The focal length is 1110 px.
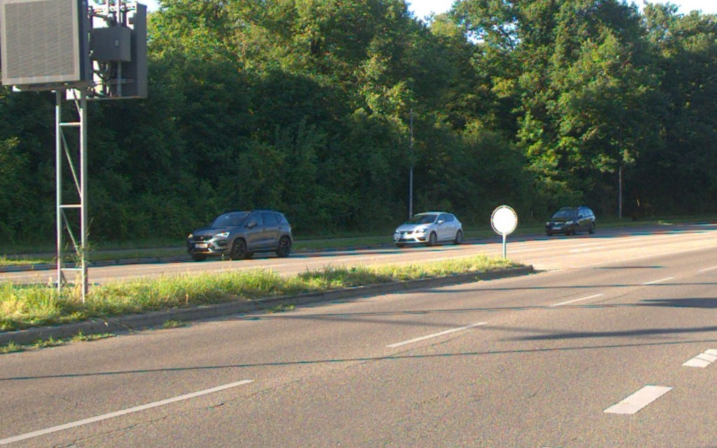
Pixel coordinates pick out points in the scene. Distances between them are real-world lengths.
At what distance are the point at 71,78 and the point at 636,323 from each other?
784 centimetres

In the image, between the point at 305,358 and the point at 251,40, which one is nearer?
the point at 305,358

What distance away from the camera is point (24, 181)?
1682 inches

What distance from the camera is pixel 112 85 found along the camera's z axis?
14620mm

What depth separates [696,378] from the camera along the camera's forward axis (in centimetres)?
1008

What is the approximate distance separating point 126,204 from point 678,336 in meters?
36.2

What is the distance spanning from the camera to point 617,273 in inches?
996

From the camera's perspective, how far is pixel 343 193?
2275 inches

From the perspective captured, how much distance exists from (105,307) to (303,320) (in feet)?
8.35

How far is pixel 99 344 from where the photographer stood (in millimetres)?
12357

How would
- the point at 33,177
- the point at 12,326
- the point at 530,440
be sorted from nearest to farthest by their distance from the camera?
the point at 530,440
the point at 12,326
the point at 33,177

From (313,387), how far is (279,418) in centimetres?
135

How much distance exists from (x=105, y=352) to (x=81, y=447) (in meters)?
4.63

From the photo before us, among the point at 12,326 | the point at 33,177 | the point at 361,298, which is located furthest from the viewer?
the point at 33,177

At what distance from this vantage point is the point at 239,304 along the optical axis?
16111 mm

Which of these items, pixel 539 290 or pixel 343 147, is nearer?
pixel 539 290

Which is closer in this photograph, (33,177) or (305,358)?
(305,358)

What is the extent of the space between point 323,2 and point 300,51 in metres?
4.97

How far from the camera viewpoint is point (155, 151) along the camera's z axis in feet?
163

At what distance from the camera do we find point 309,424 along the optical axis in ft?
26.2

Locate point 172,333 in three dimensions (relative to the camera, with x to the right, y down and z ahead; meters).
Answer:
(-2.20, 1.24, 13.41)

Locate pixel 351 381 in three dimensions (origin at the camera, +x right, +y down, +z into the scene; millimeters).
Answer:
(-57, 1330, 9886)

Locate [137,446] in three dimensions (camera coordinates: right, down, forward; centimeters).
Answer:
(-140, 136, 723)
